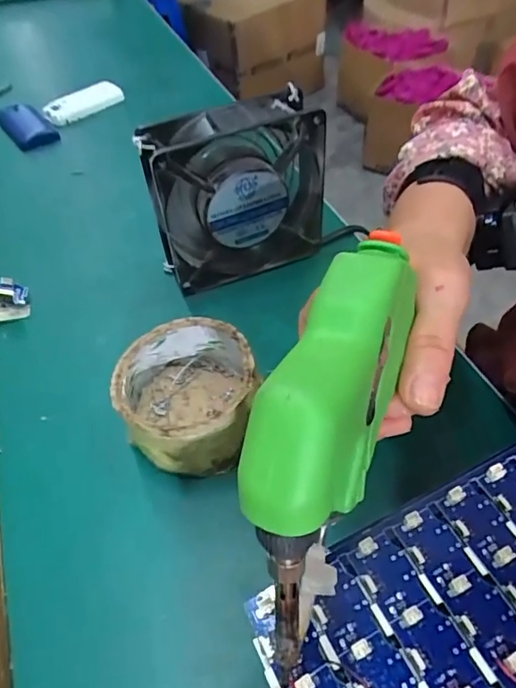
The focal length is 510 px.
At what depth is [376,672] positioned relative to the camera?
19.1 cm

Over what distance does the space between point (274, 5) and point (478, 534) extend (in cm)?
262.2

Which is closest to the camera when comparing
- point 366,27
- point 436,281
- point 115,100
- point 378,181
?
point 436,281

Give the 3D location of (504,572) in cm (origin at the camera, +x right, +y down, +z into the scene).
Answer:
(10.3, 9.5, 21.3)

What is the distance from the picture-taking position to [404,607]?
0.204 m

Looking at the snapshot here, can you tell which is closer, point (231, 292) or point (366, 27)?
point (231, 292)

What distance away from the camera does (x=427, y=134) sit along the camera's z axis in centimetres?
35.2

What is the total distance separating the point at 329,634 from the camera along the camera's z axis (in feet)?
0.655

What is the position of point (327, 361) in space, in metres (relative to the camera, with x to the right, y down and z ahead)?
(0.022, 0.005, 0.158)

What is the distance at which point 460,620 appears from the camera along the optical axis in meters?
0.199

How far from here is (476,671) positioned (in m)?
0.189

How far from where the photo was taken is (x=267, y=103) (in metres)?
0.343

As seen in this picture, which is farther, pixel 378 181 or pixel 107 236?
pixel 378 181

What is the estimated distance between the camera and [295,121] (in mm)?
327

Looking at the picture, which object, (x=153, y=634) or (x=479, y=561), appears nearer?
(x=479, y=561)

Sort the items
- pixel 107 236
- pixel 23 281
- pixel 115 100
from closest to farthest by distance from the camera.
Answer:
pixel 23 281, pixel 107 236, pixel 115 100

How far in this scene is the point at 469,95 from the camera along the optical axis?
358mm

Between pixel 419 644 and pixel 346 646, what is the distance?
1.09 inches

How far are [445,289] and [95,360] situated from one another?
0.833ft

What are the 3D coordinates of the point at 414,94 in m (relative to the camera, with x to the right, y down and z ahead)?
(0.504, -0.803, 1.636)

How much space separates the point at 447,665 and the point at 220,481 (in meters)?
0.146

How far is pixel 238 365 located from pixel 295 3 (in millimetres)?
2671

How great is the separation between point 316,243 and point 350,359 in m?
0.269
